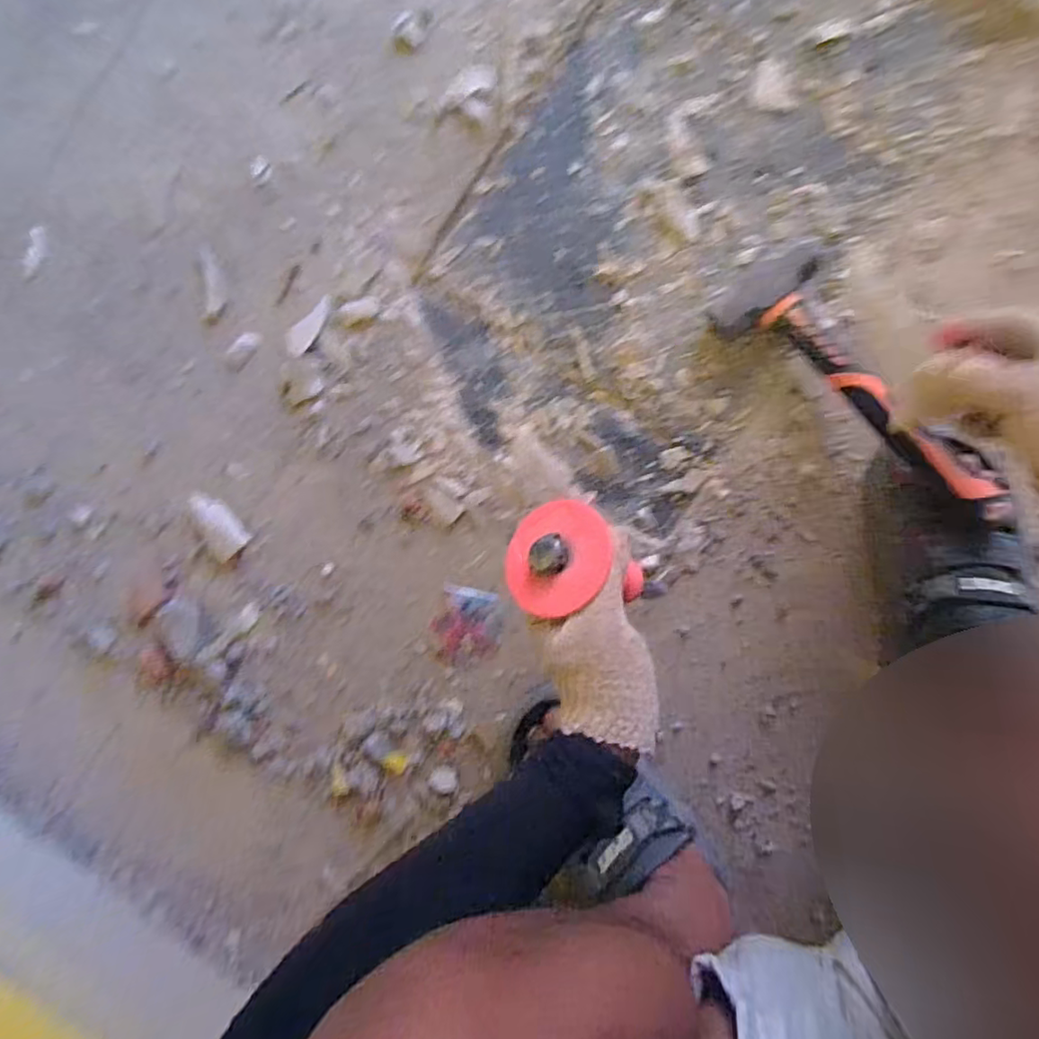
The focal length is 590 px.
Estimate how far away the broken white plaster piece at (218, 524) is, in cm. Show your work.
Edges: (191, 494), (238, 558)
True span across the line of sight ≈ 7.4 cm
Span in the image = √((238 − 191)² + (558 − 494)²) = 79 px
Distance from the camera = focal length × true span ÷ span in the image = 590 × 7.4 ÷ 79 = 55.3 cm
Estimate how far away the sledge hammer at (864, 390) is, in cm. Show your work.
Edges: (717, 299), (1011, 512)
True span across the line of sight ≈ 30.6 cm
Span in the image = √((1011 − 717)² + (512 − 299)²) = 363 px
Distance from the camera = focal length × true span ÷ span in the image = 590 × 30.6 ÷ 363 = 49.7 cm
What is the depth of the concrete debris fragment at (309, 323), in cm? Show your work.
Edges: (286, 349), (332, 305)
True span across the line of sight ≈ 5.8 cm
Span in the image = √((332 − 286)² + (349 − 305)²) = 64 px
Distance from the camera = focal length × true span ÷ span in the image = 590 × 5.8 ÷ 64 = 53.5 cm
